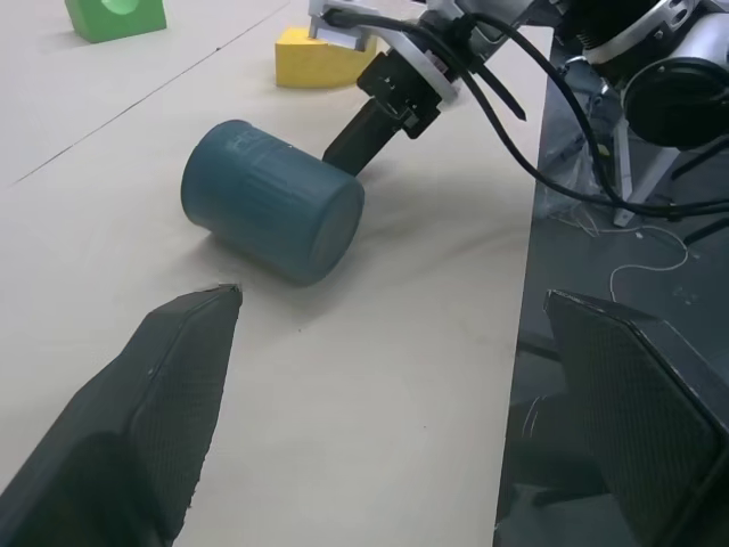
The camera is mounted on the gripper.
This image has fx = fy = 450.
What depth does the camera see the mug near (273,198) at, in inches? About 10.2 inches.
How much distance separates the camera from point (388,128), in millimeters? About 312 millimeters.
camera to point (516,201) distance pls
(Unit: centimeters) About 37.9 centimeters.
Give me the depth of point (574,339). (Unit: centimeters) About 9.0 centimeters.
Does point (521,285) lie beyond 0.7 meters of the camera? No.
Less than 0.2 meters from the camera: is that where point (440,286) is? No.
